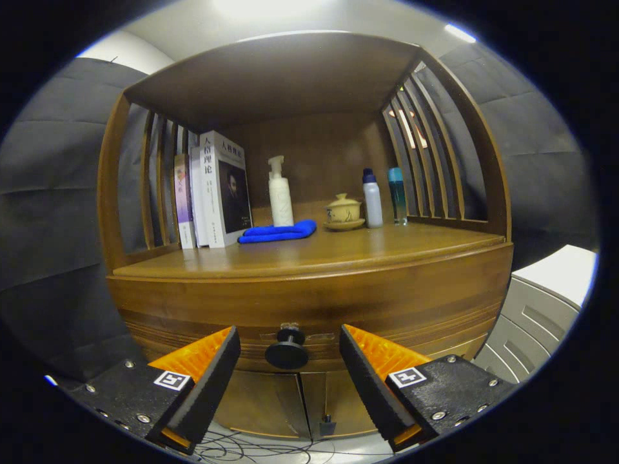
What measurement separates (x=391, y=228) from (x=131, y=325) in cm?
46.7

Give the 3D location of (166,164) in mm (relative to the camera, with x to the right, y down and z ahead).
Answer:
(-288, -165, 340)

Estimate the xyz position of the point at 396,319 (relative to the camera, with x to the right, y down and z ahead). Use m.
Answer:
(0.085, 0.093, 0.172)

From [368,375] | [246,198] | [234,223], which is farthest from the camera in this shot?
[246,198]

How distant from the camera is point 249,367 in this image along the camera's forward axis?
175mm

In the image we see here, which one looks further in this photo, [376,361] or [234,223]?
[234,223]

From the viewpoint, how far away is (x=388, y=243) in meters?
0.238

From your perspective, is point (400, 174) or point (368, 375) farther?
point (400, 174)

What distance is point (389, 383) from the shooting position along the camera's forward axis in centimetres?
6.4

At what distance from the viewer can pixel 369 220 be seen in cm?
40.7

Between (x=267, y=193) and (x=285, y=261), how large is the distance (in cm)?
35.0

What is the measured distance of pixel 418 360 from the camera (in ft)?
0.260

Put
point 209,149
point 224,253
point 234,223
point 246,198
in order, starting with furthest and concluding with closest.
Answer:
1. point 246,198
2. point 234,223
3. point 209,149
4. point 224,253

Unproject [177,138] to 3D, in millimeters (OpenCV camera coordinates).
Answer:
(-298, -258, 377)

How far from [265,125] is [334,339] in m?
0.572

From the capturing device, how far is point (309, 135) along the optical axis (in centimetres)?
50.4

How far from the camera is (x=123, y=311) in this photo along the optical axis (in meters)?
0.185

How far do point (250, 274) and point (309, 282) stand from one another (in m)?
0.055

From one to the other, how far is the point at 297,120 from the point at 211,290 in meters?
0.525

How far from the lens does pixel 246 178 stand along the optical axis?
490mm

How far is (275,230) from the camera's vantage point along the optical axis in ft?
1.226

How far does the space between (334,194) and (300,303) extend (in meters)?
0.394

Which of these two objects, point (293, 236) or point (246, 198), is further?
point (246, 198)
